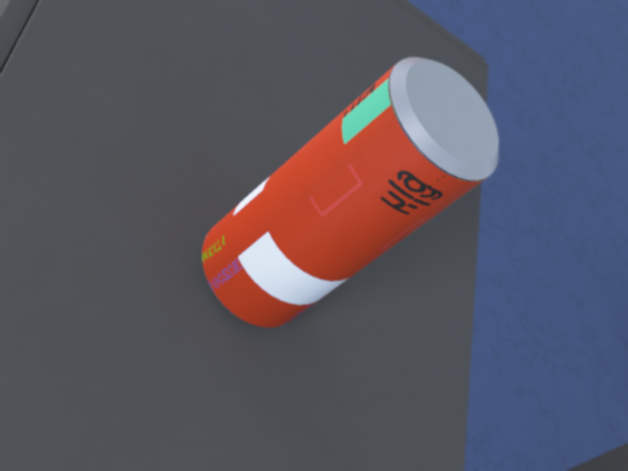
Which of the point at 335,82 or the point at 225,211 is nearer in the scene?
the point at 225,211

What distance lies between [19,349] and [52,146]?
3.78 inches

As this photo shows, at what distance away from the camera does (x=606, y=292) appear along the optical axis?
3.516 m

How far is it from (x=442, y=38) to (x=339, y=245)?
306 mm

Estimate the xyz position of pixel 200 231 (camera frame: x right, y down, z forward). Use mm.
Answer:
(-50, -2, 481)

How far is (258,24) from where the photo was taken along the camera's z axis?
1.903 ft

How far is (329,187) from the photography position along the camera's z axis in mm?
409

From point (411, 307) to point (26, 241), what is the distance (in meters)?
0.203

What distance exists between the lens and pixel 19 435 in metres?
0.381

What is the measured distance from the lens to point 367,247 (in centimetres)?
42.2

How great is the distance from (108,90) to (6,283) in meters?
0.117

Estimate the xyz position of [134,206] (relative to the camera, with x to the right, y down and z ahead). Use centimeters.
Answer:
(-7.6, -1.2, 46.5)

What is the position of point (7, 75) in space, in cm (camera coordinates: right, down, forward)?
(-12.8, -6.7, 45.7)

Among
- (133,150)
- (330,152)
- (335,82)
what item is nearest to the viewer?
(330,152)

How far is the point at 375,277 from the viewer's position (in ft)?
1.766

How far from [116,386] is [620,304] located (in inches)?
129.81

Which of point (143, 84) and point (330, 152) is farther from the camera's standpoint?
point (143, 84)

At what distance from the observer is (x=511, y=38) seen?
12.999ft

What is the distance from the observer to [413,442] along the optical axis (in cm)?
49.9

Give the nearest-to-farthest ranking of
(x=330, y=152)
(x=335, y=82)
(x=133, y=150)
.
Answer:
(x=330, y=152) → (x=133, y=150) → (x=335, y=82)

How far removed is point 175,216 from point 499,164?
3100 mm

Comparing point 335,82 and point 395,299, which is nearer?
point 395,299

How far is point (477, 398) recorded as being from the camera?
9.414 ft
